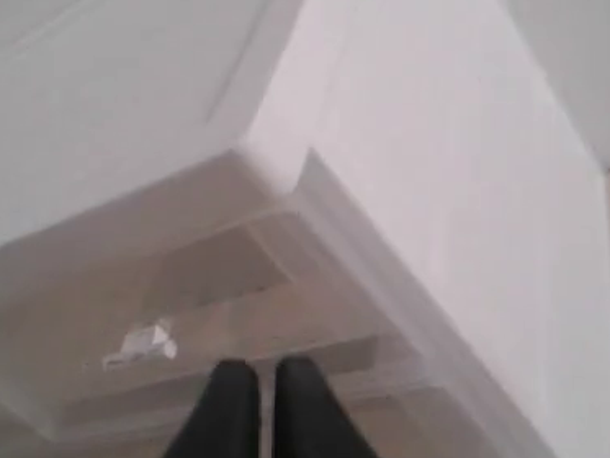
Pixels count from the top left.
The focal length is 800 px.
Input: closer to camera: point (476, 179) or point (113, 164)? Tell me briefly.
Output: Closer: point (113, 164)
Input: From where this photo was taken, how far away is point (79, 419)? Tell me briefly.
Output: 0.326 metres, roughly.
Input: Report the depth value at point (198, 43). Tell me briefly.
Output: Maybe 0.277 metres.
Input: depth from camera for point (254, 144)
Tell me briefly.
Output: Roughly 0.197 metres.
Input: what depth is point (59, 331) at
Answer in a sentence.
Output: It's about 0.292 metres away.
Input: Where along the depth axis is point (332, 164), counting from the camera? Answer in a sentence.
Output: That's 0.226 metres.
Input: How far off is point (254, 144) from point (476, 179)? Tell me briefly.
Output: About 0.146 metres apart.
